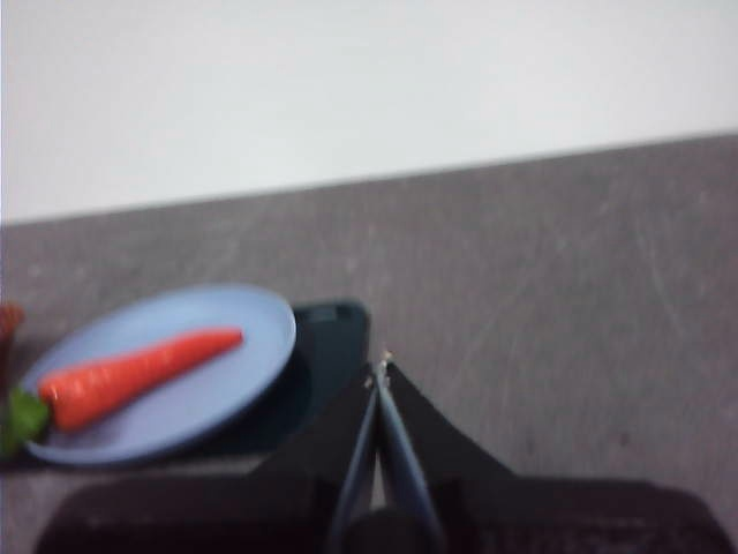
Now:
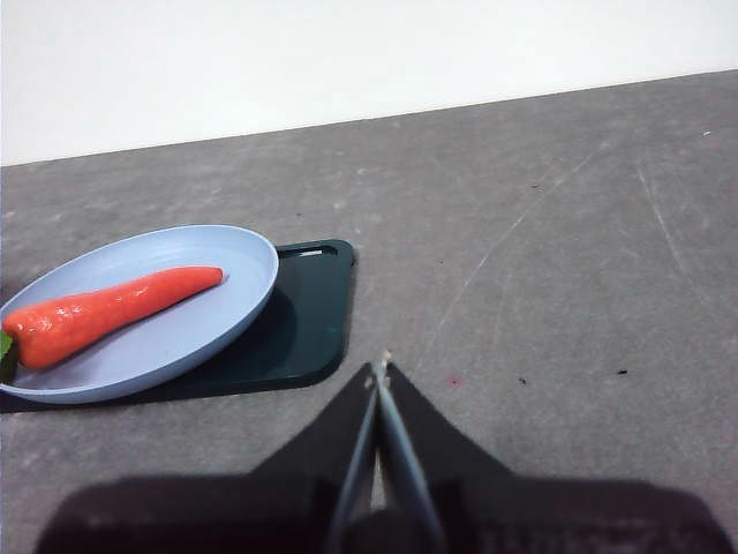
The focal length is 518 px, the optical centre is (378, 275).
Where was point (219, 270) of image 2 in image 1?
[239, 333]
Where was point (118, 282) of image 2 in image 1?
[142, 342]
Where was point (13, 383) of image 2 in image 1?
[46, 445]
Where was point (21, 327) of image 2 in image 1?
[53, 390]
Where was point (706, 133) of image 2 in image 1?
[702, 197]
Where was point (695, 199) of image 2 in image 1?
[692, 264]
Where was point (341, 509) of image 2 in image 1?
on the gripper
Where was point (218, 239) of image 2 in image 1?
[238, 300]
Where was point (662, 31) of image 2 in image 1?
[657, 96]
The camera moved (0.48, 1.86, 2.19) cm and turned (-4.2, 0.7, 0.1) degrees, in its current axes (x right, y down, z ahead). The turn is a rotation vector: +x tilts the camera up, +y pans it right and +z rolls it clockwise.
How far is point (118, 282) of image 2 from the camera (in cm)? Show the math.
Same point in image 1: (142, 342)
Lens distortion: small
Without the rotation = (142, 342) rotated by (4.2, -0.7, -0.1) degrees = (136, 304)
Disparity in y = 304 - 282 = 22 px
Pixels from centre = 304 - 275 = 29 px
Depth = (focal length × move down - pixels from centre × move ahead) / disparity = (518 × 1.86 - 29 × 2.19) / 22 = (963.48 - 63.51) / 22 = 899.97 / 22 = 40.9 cm
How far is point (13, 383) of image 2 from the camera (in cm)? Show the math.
Same point in image 1: (46, 445)
Lens distortion: small
Without the rotation = (46, 445) rotated by (4.2, -0.7, -0.1) degrees = (44, 406)
Disparity in x = 44 - 13 = 31 px
Pixels from centre = 44 - 378 = -334 px
Depth = (focal length × move right - pixels from centre × move ahead) / disparity = (518 × 0.48 - (-334) × 2.19) / 31 = (248.64 - (-731.46)) / 31 = 980.1 / 31 = 31.6 cm
